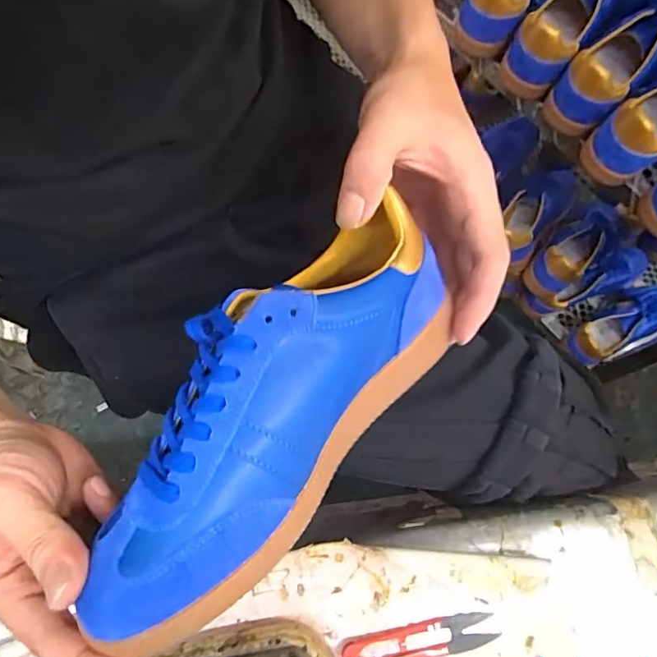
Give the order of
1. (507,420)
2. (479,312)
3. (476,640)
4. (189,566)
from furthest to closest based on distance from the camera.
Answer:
1. (507,420)
2. (476,640)
3. (479,312)
4. (189,566)

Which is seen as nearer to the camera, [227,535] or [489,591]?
[227,535]

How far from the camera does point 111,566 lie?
0.192 meters

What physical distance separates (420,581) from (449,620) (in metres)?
0.031

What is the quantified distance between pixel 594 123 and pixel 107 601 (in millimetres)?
703

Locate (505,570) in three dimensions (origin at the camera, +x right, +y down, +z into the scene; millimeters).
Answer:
(115, 159, 325)

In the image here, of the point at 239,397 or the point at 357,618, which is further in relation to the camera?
the point at 357,618

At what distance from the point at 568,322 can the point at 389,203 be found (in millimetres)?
899

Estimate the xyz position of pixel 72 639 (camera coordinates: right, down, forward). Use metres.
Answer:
(-0.107, 0.130, 0.195)

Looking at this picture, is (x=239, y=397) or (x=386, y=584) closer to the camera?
(x=239, y=397)

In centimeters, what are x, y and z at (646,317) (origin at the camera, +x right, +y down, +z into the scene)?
(55.9, -1.3, 93.9)

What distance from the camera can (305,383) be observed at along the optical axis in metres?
0.224

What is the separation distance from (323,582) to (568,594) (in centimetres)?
16.6

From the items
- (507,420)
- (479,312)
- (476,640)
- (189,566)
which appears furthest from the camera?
(507,420)

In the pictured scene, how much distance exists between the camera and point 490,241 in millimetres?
276

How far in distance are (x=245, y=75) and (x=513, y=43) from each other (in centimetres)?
48.1

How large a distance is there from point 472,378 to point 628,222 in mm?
828

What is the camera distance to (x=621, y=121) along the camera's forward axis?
61.5cm

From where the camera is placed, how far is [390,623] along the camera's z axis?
0.327 m

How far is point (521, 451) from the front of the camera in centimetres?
37.3

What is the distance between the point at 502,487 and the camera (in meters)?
0.386

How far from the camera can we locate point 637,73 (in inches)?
25.91

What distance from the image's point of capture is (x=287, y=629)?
0.307 meters
